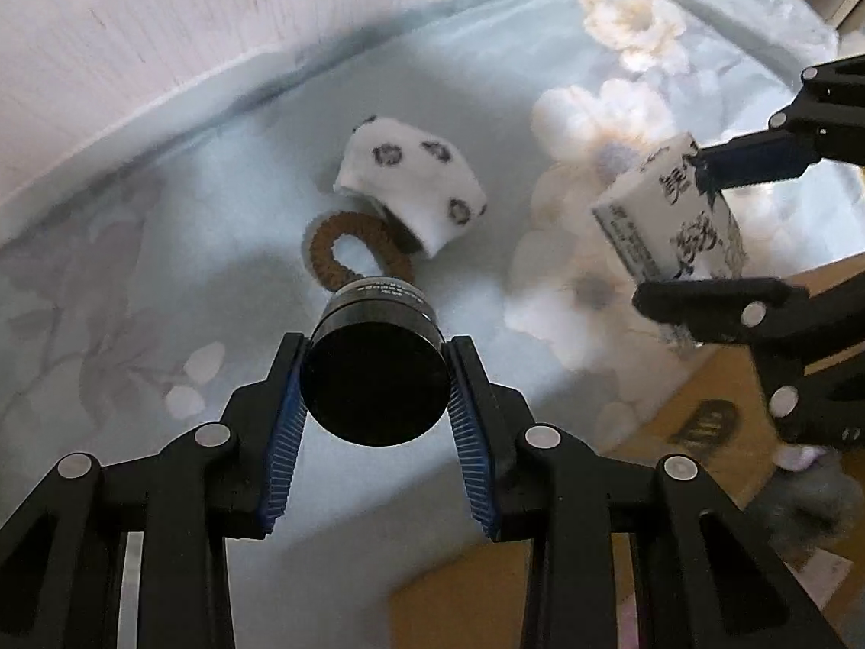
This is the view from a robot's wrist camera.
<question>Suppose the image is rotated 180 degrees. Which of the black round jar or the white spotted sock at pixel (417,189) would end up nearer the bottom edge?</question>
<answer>The white spotted sock.</answer>
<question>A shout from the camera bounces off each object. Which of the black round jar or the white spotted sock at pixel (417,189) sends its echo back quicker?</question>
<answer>The black round jar.</answer>
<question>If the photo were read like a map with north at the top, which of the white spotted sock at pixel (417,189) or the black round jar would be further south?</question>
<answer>The black round jar.</answer>
